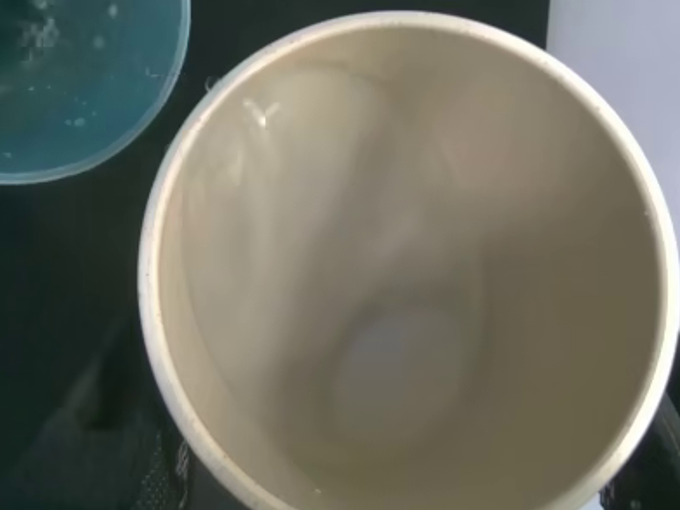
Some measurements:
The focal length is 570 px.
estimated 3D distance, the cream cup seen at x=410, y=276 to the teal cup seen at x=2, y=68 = 148 mm
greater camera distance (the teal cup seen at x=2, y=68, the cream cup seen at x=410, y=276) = the teal cup
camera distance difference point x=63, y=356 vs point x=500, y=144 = 145 mm
